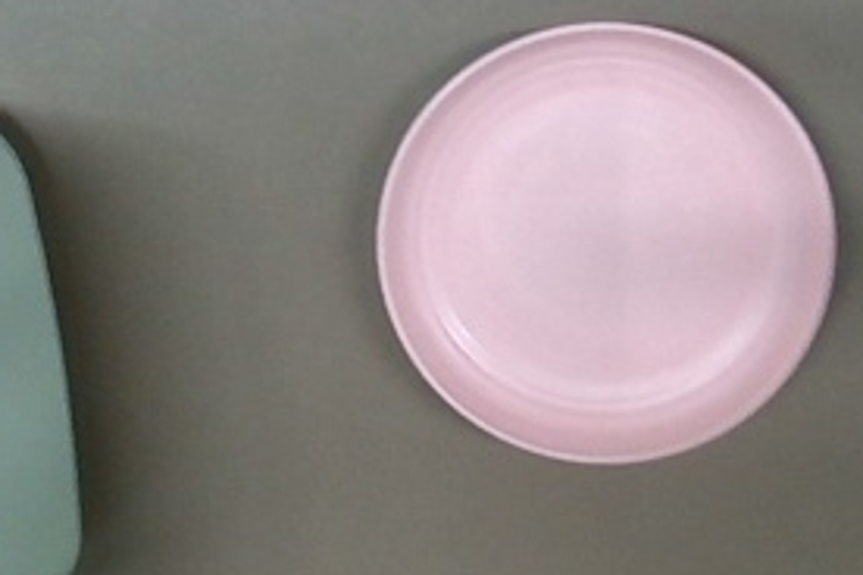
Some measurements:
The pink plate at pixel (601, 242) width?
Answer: 205 millimeters
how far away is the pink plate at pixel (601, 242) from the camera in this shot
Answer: 554 millimeters
